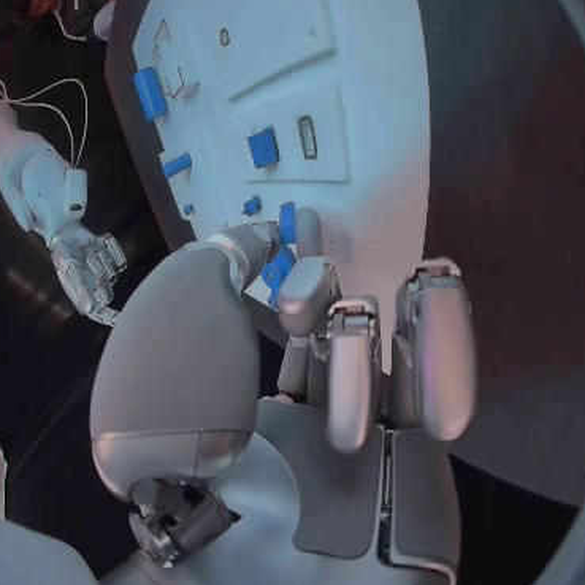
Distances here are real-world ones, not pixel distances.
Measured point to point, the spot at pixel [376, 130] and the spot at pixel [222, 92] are 144 millimetres apart.
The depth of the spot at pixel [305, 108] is 124 millimetres.
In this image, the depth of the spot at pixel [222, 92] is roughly 160 millimetres.
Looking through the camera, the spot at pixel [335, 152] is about 130 millimetres away.
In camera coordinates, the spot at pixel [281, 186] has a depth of 185 millimetres.
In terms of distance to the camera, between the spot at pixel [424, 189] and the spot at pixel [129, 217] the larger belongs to the spot at pixel [129, 217].
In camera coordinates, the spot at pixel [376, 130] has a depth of 112 millimetres.
